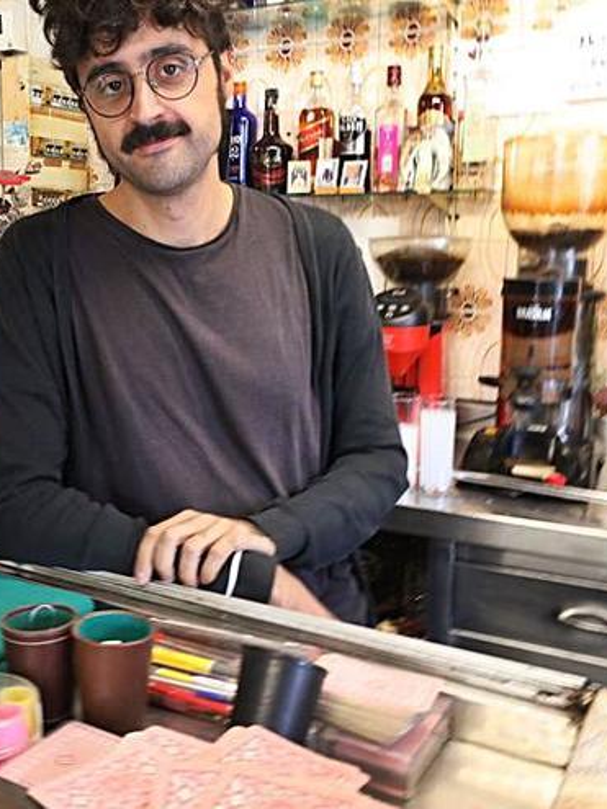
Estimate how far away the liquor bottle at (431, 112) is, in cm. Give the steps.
Endpoints: (435, 50), (411, 192)
Physical size ≈ 35.8 cm
Size in pixels = √((435 - 411)² + (192 - 50)²) = 144 px
Focal length ≈ 900 px
Depth = focal length × physical size / size in pixels = 900 × 35.8 / 144 = 223.7 cm
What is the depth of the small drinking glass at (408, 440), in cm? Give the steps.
Endpoints: (398, 392), (415, 488)
Physical size ≈ 21.6 cm
Size in pixels = √((415 - 398)² + (488 - 392)²) = 97 px
Depth = focal length × physical size / size in pixels = 900 × 21.6 / 97 = 200.4 cm
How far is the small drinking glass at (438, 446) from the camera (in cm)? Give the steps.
Endpoints: (438, 400), (435, 495)
Physical size ≈ 20.4 cm
Size in pixels = √((438 - 435)² + (495 - 400)²) = 95 px
Depth = focal length × physical size / size in pixels = 900 × 20.4 / 95 = 193.3 cm
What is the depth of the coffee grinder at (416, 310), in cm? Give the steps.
Endpoints: (419, 235), (425, 395)
Physical size ≈ 39.0 cm
Size in pixels = √((425 - 419)² + (395 - 235)²) = 160 px
Depth = focal length × physical size / size in pixels = 900 × 39.0 / 160 = 219.4 cm
